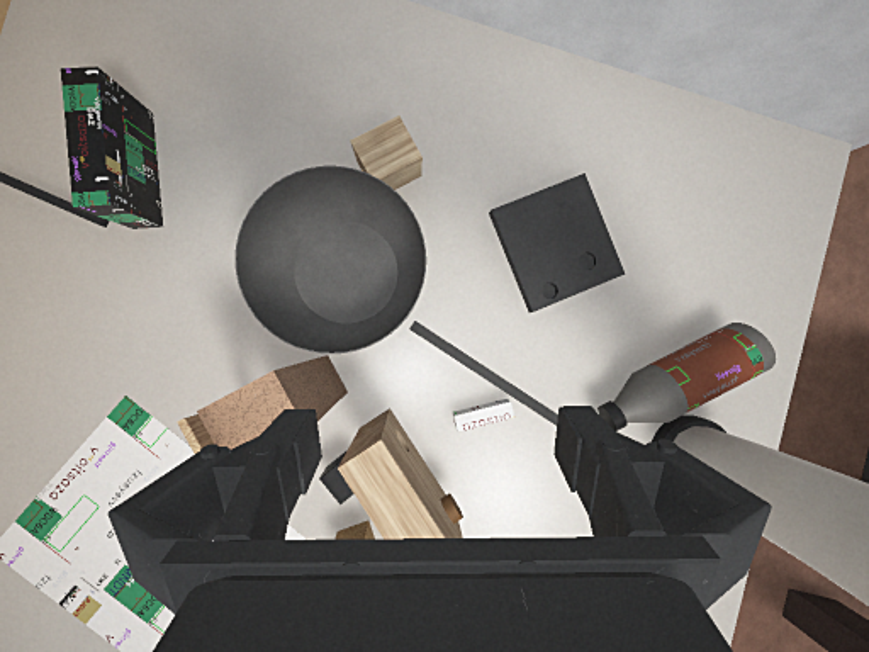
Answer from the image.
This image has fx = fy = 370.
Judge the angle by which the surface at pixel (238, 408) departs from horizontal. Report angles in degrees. 0°
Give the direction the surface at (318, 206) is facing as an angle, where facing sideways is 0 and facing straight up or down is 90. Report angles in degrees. 32°
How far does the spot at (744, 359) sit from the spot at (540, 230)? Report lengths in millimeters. 246 mm
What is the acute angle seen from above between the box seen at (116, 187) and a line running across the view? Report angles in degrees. 84°
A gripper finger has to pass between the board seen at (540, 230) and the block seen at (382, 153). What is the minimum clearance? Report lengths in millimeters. 87 mm
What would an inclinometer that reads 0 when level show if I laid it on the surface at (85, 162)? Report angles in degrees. 0°
